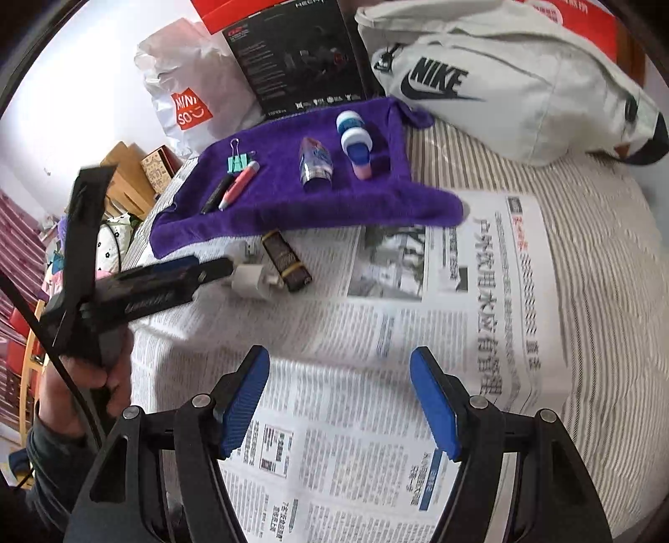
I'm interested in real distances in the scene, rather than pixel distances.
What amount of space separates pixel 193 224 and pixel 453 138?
348 mm

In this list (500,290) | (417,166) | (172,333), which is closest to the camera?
(500,290)

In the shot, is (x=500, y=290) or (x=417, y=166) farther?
(x=417, y=166)

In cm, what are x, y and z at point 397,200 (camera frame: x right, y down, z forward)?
(4.8, -7.0, 20.2)

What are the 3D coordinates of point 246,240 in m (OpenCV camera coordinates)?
(-0.106, -0.049, 0.274)

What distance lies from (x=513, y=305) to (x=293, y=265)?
0.611ft

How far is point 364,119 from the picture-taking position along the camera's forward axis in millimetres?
312

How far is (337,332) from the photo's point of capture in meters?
0.193

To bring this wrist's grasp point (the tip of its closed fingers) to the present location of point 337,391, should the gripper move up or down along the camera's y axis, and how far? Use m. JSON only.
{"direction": "down", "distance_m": 0.036}

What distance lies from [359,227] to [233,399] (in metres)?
0.195

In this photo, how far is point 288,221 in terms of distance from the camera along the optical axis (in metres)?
0.248

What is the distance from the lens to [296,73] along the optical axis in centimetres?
33.3

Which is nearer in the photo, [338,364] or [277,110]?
[338,364]

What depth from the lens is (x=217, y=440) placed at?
59mm

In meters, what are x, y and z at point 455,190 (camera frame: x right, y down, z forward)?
(0.115, -0.093, 0.225)

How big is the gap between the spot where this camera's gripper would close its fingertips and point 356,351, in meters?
0.052

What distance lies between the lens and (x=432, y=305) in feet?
0.600

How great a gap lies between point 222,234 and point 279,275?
109mm

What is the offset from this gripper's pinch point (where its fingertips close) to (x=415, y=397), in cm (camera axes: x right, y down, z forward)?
(4.8, 3.7, 2.1)

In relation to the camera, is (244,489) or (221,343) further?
(221,343)

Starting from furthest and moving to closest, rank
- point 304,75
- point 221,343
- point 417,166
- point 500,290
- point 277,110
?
point 277,110
point 304,75
point 417,166
point 221,343
point 500,290

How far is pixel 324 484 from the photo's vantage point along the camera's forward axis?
13.8 cm

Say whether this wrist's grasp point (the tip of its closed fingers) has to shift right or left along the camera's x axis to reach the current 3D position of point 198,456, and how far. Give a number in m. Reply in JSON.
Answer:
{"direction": "left", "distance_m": 0.038}

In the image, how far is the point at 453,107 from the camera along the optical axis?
240mm

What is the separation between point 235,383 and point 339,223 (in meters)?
0.185

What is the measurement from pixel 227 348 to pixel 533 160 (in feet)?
1.251

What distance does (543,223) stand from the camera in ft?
0.568
